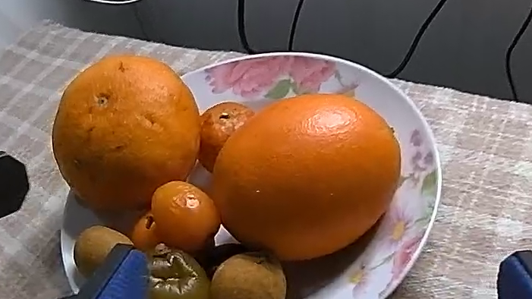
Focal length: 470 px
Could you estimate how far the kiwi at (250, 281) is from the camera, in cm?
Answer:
Approximately 15.3 centimeters.
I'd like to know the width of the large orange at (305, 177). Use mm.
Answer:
My estimate is 72 millimeters.
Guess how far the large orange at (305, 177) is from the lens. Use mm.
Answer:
Depth: 160 millimeters.
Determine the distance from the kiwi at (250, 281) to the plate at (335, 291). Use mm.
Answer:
34 millimeters
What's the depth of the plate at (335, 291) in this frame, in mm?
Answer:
The depth is 168 millimeters.
